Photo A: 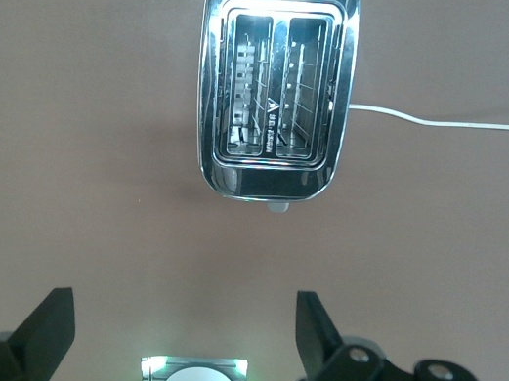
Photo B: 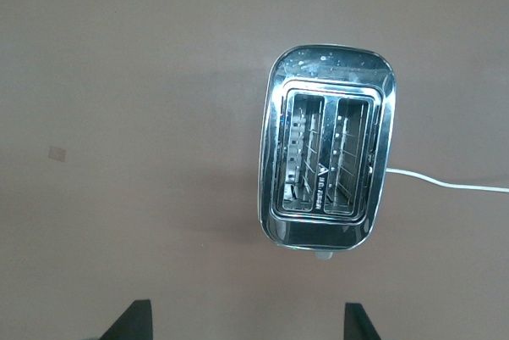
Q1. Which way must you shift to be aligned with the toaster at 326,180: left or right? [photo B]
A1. right

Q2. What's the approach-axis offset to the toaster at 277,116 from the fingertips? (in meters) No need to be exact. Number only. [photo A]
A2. 0.24

